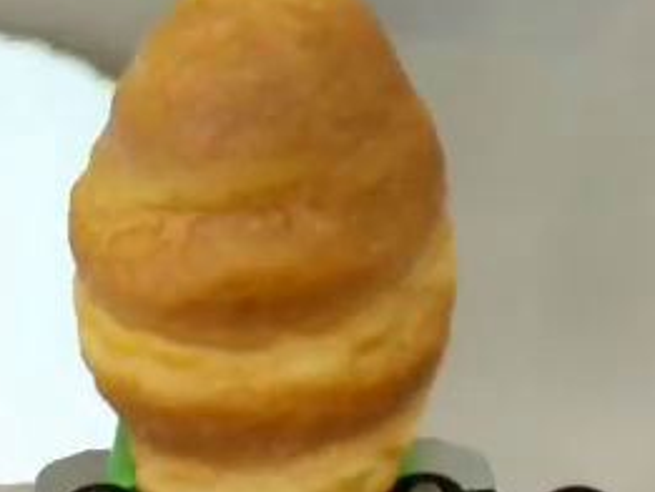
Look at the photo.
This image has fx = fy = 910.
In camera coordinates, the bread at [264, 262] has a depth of 9.2 cm.
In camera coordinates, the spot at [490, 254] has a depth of 40.3 cm.
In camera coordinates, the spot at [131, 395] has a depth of 10.1 cm.
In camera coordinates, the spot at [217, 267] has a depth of 9.3 cm.
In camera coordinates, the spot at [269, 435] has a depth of 10.1 cm.
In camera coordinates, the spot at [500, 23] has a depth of 35.3 cm.
